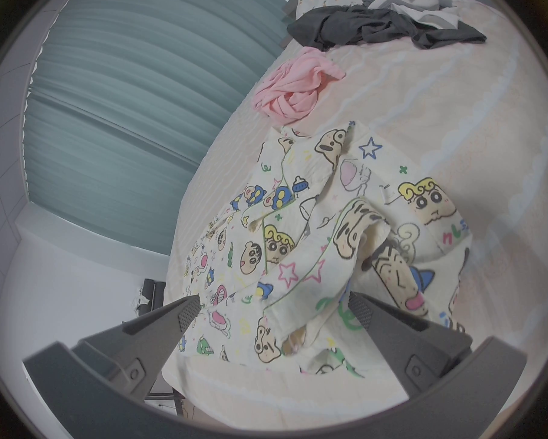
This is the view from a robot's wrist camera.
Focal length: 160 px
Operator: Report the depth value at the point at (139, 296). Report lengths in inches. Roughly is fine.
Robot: approximately 61 inches
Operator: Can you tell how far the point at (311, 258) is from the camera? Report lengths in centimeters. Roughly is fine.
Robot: approximately 13 centimeters
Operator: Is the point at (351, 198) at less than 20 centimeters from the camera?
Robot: yes
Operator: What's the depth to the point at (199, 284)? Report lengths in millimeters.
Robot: approximately 359 millimeters
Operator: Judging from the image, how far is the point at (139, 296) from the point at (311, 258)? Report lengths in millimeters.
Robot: approximately 2531 millimeters
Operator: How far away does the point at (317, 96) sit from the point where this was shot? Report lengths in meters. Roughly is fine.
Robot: approximately 0.25 meters
